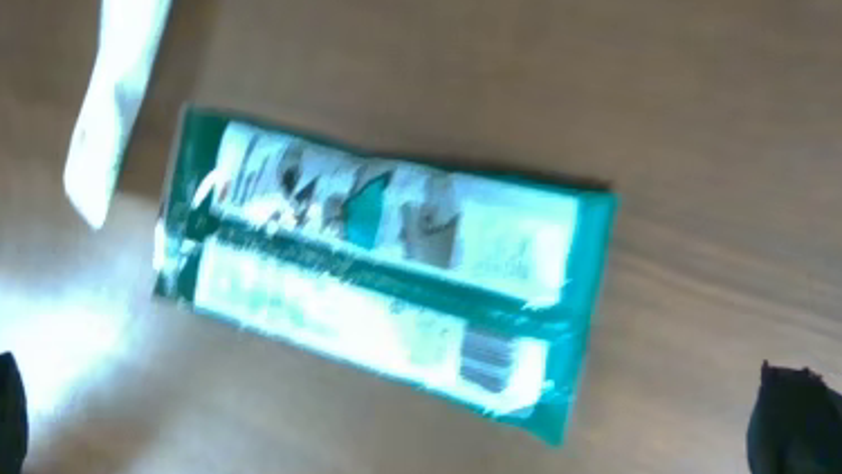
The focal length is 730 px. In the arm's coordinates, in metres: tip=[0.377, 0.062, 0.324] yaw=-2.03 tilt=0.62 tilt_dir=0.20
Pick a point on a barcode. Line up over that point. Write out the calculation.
Barcode: pixel (488, 349)
Spot straight below the gripper: (617, 233)
Gap right in the image ~ -0.068 m
Gap up in the image ~ -0.066 m
Image right, in the arm's axes = (cos(yaw), sin(yaw)) = (cos(-2.03), sin(-2.03)) = (-0.443, -0.896)
Image up, in the arm's axes = (-sin(yaw), cos(yaw)) = (0.896, -0.443)
Move = gap right * image right + gap up * image up = -0.068 * (-0.443, -0.896) + (-0.066) * (0.896, -0.443) = (-0.029, 0.090) m
New position = tip + move = (0.377, 0.062) + (-0.029, 0.090) = (0.348, 0.152) m
Length of the move = sqrt((-0.029)**2 + 0.090**2) = 0.095 m
Already lined up (within 0.02 m)? 0.095 >= 0.02, so no
